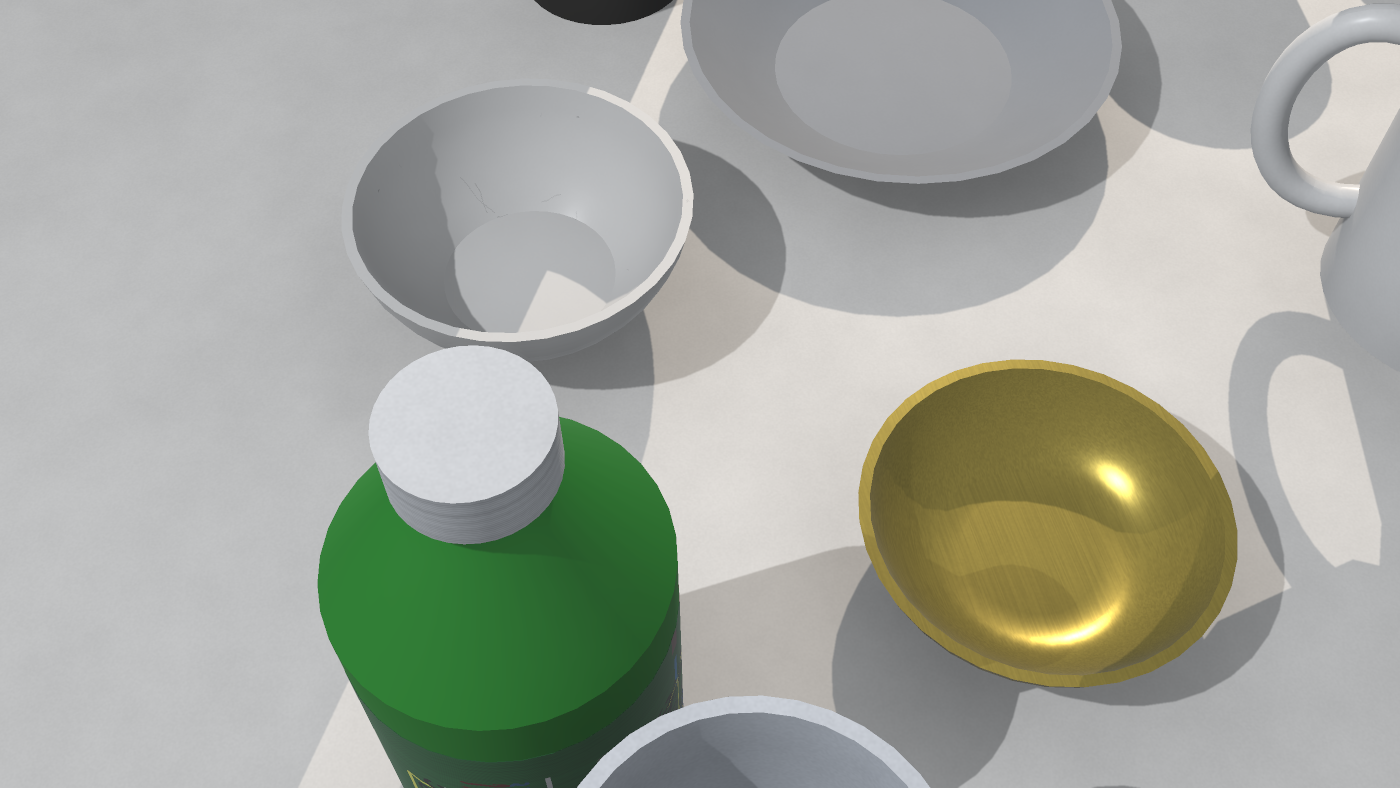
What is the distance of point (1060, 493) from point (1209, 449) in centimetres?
4.8

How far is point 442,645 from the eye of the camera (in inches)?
9.53

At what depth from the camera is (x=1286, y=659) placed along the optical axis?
0.368 m

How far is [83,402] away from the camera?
0.415 m

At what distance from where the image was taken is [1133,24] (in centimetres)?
50.4

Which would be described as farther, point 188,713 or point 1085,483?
point 1085,483

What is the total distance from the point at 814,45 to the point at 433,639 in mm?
309

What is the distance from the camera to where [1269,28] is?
1.649 feet

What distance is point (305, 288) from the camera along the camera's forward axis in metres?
0.438

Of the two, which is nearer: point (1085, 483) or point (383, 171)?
point (1085, 483)

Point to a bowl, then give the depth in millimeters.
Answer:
(1047, 523), 386 millimeters

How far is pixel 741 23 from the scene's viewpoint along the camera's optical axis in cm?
48.7

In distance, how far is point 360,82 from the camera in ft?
1.605

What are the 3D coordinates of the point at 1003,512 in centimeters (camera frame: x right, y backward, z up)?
(8.2, -38.8, -3.2)

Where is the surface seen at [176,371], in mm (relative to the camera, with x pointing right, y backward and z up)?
(-153, -421, 7)

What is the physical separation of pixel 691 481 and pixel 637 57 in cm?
17.1

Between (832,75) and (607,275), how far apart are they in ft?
0.370

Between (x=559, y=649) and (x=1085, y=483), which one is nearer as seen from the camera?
(x=559, y=649)
